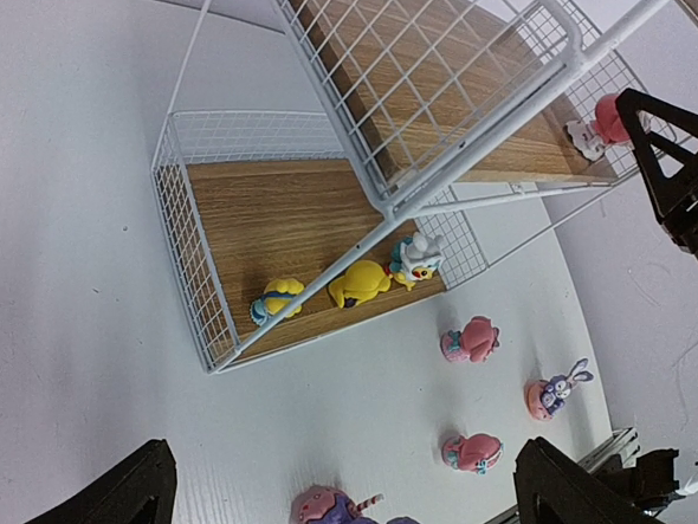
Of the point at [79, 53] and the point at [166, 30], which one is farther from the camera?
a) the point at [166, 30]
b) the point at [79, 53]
a)
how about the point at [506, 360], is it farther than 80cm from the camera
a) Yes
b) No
b)
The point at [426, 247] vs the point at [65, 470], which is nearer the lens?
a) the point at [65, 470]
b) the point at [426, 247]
a)
